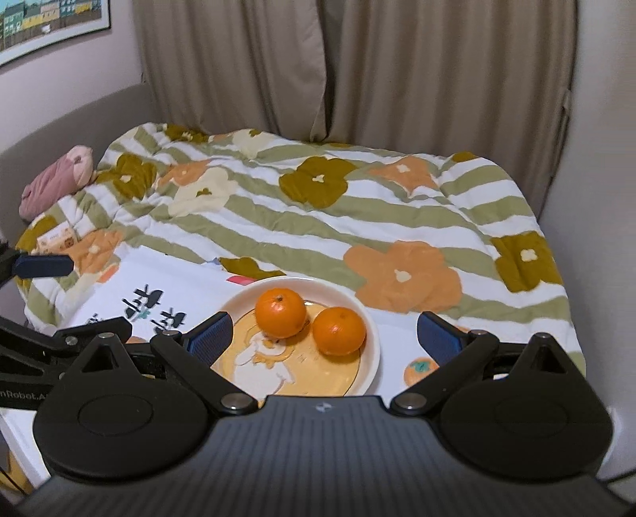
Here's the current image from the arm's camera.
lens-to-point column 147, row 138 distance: 1167 millimetres
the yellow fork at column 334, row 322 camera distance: yellow fork not found
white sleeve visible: false
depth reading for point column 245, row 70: 1158 millimetres
